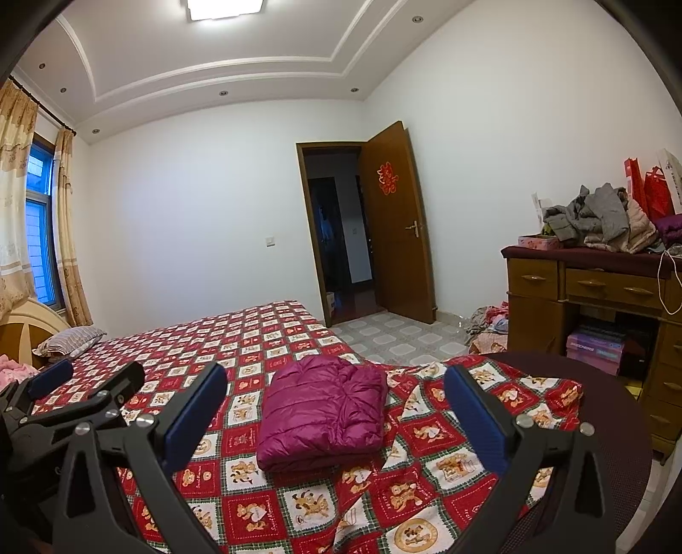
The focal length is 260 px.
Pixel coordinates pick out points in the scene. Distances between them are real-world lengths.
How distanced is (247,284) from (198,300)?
19.26 inches

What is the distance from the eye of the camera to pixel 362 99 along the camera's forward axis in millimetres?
2550

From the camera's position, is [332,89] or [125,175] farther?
[332,89]

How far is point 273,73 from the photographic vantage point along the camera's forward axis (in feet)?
5.915

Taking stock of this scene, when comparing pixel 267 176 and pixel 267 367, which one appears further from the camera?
pixel 267 176

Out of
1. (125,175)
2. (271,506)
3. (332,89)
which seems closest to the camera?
(271,506)

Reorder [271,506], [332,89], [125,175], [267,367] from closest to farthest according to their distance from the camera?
1. [271,506]
2. [267,367]
3. [125,175]
4. [332,89]

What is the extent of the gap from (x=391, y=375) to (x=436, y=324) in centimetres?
194.6

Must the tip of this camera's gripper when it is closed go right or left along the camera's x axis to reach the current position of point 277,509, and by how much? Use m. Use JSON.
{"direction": "left", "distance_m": 0.080}

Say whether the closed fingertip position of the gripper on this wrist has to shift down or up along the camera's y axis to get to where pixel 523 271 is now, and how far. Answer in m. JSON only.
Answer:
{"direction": "up", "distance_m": 0.119}

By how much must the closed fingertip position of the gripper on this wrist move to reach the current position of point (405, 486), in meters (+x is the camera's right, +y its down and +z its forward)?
(0.087, 0.206, 0.124)

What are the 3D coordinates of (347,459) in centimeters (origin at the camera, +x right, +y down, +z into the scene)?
(1.8, 23.5, 31.7)

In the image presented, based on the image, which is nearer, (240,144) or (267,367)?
(267,367)

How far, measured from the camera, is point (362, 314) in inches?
125.55

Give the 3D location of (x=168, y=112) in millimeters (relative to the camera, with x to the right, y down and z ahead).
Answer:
(-1691, -1830, 1808)

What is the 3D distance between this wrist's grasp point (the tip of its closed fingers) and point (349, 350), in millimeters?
670

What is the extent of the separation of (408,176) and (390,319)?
1457 mm

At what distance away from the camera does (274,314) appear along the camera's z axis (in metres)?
1.322

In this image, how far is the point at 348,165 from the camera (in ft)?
9.904

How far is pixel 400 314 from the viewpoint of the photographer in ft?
9.210

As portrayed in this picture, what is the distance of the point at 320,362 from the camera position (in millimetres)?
531

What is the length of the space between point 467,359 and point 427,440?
0.834 ft

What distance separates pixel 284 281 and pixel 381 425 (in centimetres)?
225.8

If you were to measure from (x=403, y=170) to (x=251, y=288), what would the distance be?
1.787 meters

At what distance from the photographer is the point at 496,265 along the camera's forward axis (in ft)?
5.060

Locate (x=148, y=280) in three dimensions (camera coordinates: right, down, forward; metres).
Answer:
(-1.713, -0.104, 1.989)

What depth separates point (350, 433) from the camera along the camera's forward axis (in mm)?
328
